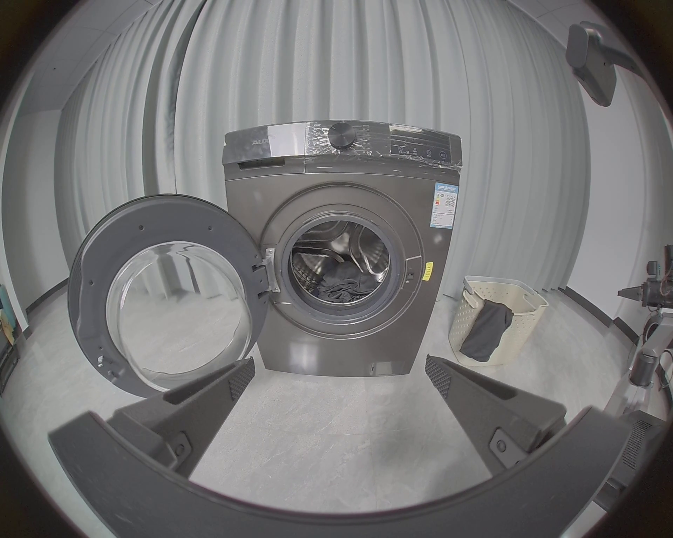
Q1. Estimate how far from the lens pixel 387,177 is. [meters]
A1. Pixel 387,177 lies at roughly 0.374 m from the camera.

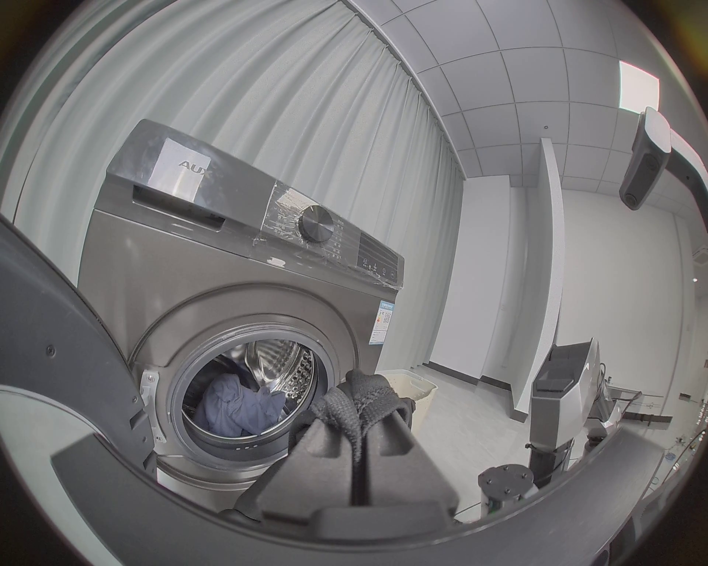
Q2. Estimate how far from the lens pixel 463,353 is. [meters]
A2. Pixel 463,353 lies at roughly 2.126 m from the camera.

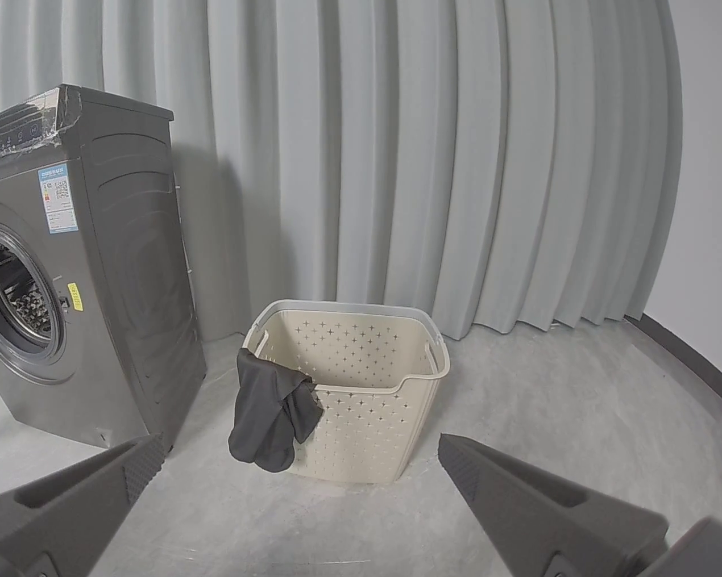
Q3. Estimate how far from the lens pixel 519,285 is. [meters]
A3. Pixel 519,285 lies at roughly 1.187 m from the camera.

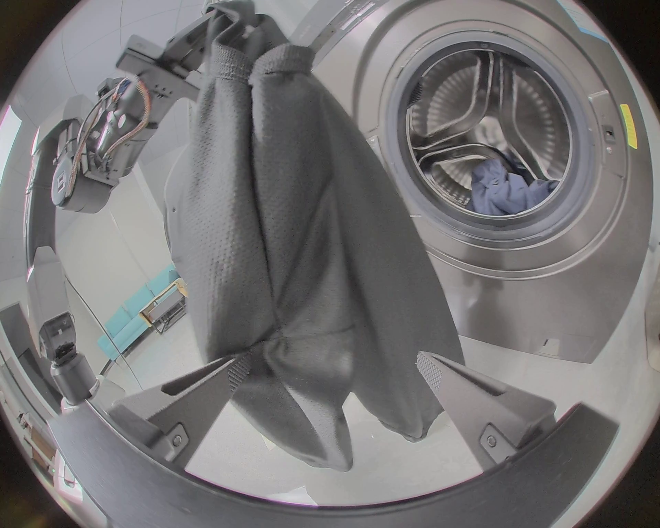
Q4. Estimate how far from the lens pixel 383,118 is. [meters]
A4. Pixel 383,118 lies at roughly 0.245 m from the camera.

